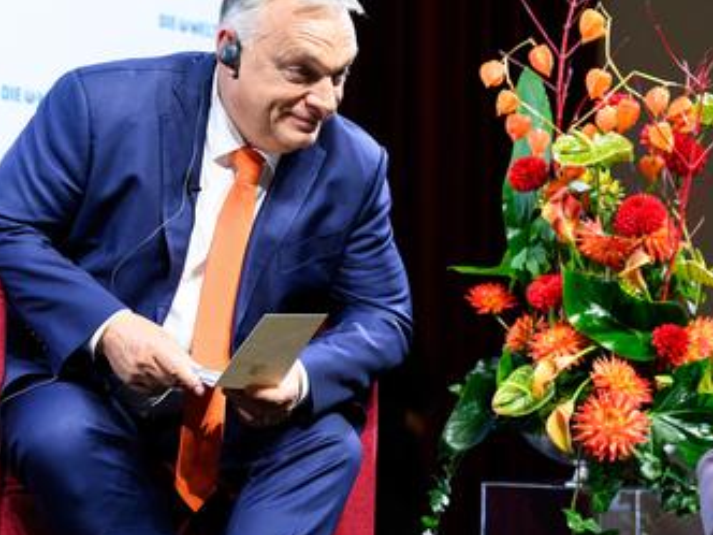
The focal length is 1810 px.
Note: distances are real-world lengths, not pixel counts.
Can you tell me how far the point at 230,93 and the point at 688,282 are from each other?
0.87 metres

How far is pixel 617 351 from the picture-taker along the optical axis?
302 cm

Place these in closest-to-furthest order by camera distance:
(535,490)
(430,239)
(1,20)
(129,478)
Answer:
1. (129,478)
2. (535,490)
3. (1,20)
4. (430,239)

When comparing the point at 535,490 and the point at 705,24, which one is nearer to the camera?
the point at 535,490

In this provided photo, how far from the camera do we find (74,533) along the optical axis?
2627mm

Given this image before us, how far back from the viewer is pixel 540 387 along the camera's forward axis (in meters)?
3.05

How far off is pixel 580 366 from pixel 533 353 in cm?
9

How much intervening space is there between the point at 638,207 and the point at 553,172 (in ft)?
0.72

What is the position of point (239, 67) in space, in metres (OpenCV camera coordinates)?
(-0.18, -0.32, 2.89)

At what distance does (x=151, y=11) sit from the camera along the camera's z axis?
4789 millimetres

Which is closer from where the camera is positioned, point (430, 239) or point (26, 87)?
point (26, 87)

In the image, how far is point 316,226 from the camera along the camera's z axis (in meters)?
2.94

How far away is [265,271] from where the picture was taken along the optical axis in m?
2.88

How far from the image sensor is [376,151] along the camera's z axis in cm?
308

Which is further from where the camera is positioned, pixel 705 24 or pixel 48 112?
pixel 705 24

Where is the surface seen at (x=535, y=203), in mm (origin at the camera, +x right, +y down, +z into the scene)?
(318, -115, 3203)

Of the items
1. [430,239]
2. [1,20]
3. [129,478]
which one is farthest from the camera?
[430,239]

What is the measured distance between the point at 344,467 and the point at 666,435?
57 centimetres

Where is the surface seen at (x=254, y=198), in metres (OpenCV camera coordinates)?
(-0.16, -0.11, 2.92)

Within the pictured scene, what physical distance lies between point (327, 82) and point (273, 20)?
0.42ft

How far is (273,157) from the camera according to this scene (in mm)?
2928

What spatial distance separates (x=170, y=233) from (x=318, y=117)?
30cm

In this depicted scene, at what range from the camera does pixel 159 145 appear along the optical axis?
2870mm
